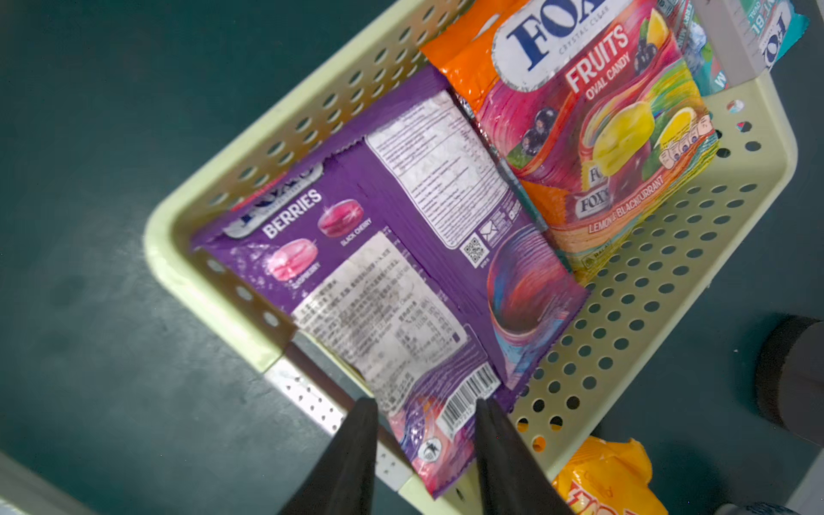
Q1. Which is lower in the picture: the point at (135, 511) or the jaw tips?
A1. In the picture, the point at (135, 511) appears lower than the jaw tips.

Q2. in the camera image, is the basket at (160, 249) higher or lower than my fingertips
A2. The basket at (160, 249) is higher in the camera image.

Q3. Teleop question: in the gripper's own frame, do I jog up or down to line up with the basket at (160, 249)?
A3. For pointing at the basket at (160, 249), the required vertical shift in the tool frame is up.

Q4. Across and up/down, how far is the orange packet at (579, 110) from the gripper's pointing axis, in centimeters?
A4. You'd move 8.6 centimeters to the right and 8.2 centimeters up.

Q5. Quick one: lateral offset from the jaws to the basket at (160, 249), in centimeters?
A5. Maybe 9.4 centimeters to the left.

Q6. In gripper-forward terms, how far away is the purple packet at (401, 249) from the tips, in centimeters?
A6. Estimated 6.1 centimeters.

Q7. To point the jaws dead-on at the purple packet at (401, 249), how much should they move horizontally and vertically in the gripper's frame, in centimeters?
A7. Aligning the claw with the purple packet at (401, 249) in the gripper's frame takes 1.0 centimeters to the left and 2.7 centimeters up.

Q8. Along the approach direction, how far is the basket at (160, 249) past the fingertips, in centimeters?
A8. Estimated 2.9 centimeters.

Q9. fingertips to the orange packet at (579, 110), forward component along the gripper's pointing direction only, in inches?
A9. Close to 4.5 inches.

